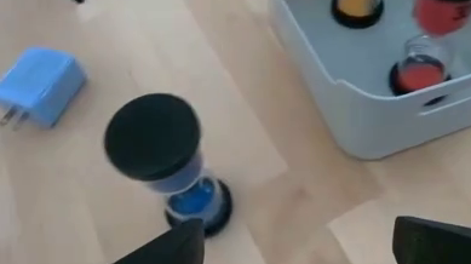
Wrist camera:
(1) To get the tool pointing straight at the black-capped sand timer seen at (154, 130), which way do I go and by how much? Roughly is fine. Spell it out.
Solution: Left by seven centimetres; up by one centimetre
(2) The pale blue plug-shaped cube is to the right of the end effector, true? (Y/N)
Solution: N
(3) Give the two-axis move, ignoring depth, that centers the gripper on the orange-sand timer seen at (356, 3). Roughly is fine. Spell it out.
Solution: Right by six centimetres; up by seven centimetres
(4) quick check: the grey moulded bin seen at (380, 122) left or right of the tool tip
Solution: Right
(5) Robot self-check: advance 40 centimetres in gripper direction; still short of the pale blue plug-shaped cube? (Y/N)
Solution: N
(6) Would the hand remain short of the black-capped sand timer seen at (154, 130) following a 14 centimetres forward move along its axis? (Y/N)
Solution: N
